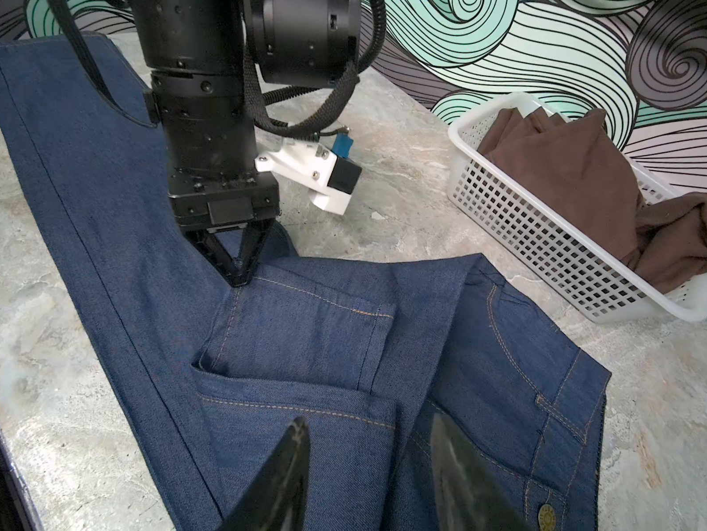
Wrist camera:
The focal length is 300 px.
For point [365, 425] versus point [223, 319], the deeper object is point [223, 319].
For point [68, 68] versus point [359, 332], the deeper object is point [68, 68].
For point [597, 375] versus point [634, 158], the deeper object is point [634, 158].
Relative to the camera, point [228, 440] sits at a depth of 23.9 centimeters.
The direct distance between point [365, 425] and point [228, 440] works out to 11.0 centimeters.
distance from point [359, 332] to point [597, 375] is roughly 31.1 centimeters
